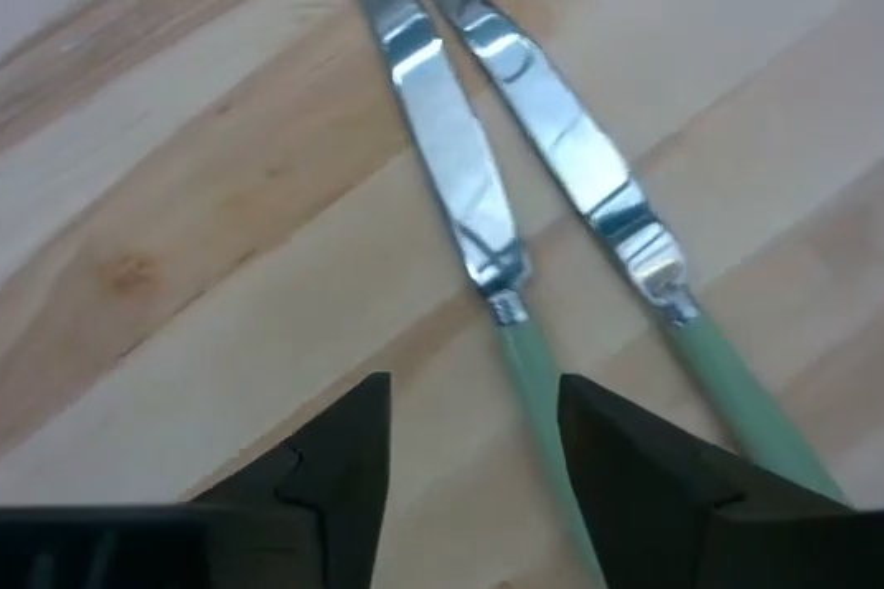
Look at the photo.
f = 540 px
Operator: If I'm the end effector, what's the offset to the green-handled knife seen at [579, 154] from my fingertips in m?
Robot: right: 0.034, up: 0.043, forward: 0.066
